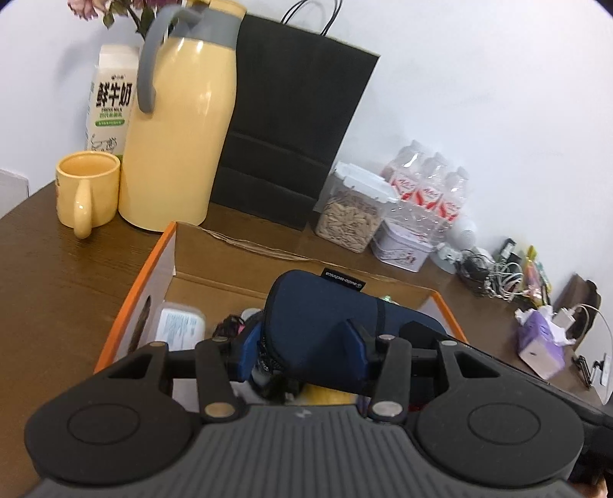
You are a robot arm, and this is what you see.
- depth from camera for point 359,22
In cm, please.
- 39.8cm.
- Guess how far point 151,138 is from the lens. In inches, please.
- 11.0in.
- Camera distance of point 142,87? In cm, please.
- 22.3cm.
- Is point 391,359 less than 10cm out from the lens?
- Yes.
